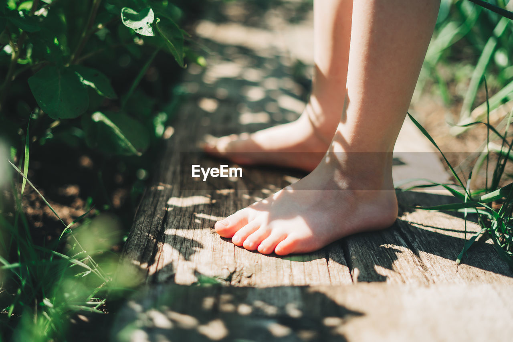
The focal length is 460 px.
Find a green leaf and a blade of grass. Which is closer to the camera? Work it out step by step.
Green leaf: pixel (438, 148), depth ≈ 41.5 cm
Blade of grass: pixel (481, 68), depth ≈ 63.2 cm
Depths: 41.5 < 63.2
Closer to the camera: green leaf
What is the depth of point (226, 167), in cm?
58.6
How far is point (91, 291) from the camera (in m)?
0.395
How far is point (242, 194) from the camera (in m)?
0.532
